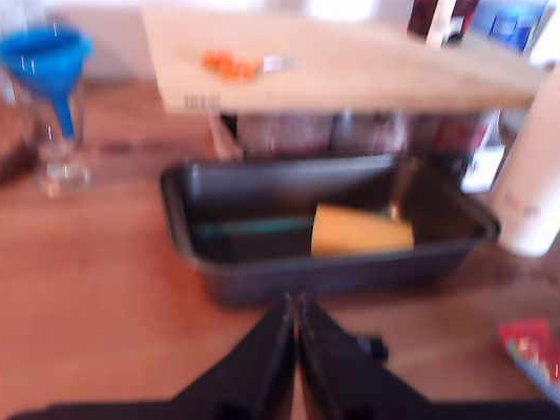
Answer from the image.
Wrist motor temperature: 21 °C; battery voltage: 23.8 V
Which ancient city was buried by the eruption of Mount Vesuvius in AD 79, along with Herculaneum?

Pompeii was buried by the eruption along with Herculaneum.

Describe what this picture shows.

A blurry view over a wooden table shows a dark tray with a yellowish-orange block in it, a blue funnel in a clear glass, a wooden board with an orange-handled item on it, and dark gripper fingers at the bottom.

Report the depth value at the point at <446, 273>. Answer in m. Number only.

0.411

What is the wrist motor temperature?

The wrist motor temperature is 21 °C.

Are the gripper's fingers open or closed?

The gripper's fingers look closed or nearly closed.

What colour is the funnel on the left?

The funnel is blue.

